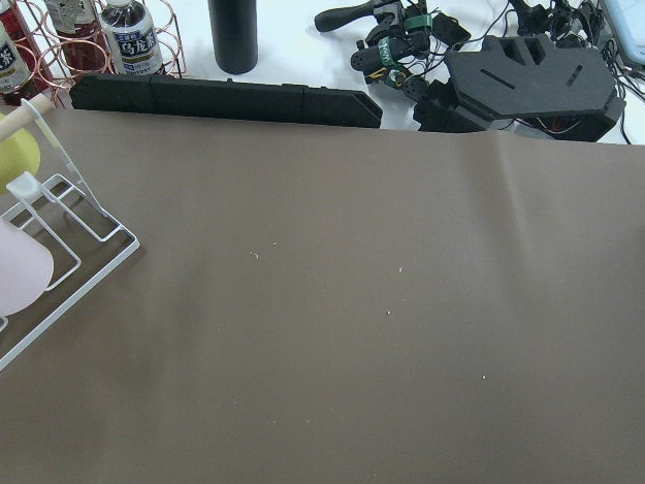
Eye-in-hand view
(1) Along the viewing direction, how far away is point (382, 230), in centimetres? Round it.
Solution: Looks like 57 cm.
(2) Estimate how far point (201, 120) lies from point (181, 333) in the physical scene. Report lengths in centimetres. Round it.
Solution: I get 28 cm.
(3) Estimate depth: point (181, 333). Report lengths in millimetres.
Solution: It's 492 mm away.
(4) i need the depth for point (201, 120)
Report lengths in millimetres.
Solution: I'd say 618 mm.
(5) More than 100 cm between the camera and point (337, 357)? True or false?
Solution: false
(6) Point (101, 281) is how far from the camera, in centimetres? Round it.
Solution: I'd say 51 cm.
